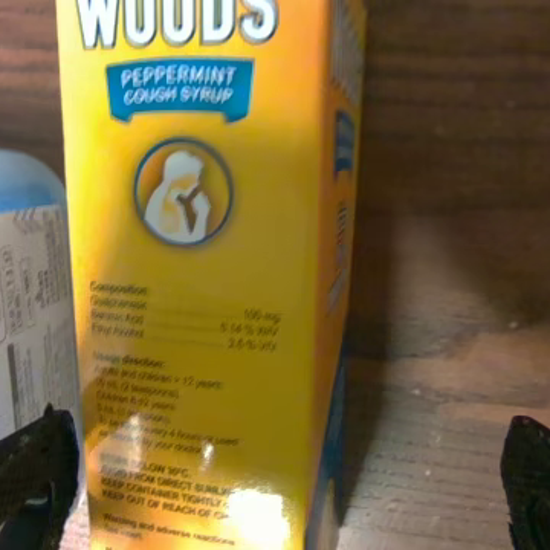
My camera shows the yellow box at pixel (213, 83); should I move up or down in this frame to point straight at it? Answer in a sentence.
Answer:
Per the wrist feed, pointing the jaws at the yellow box needs a move up.
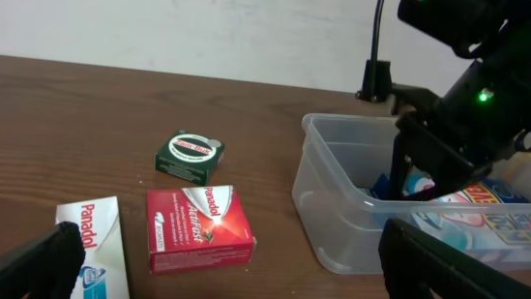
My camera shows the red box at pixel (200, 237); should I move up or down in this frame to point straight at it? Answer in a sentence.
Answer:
Per the wrist feed, pointing the jaws at the red box at pixel (200, 237) needs a move down.
